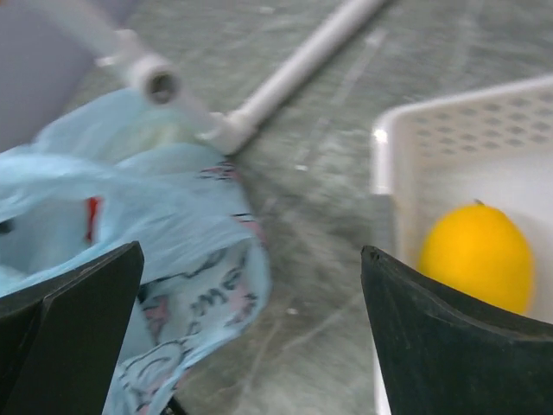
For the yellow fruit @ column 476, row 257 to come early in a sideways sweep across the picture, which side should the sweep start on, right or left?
right
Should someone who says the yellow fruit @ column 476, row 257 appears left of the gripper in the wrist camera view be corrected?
yes
